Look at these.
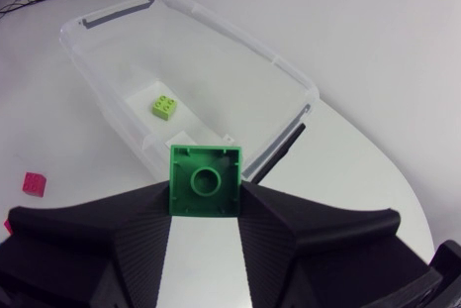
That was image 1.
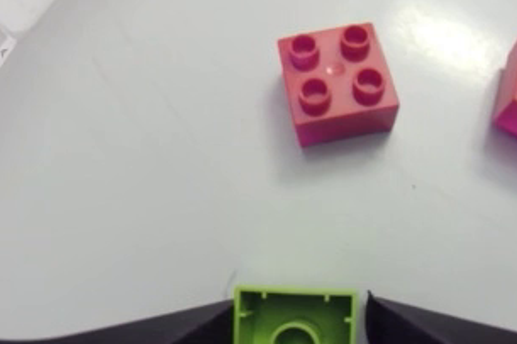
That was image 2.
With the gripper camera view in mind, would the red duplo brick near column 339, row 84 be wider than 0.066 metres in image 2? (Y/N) N
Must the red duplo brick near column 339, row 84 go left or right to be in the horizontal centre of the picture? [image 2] left
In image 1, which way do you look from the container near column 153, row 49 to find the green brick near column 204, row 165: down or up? down
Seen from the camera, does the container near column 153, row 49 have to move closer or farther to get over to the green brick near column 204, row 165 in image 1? closer
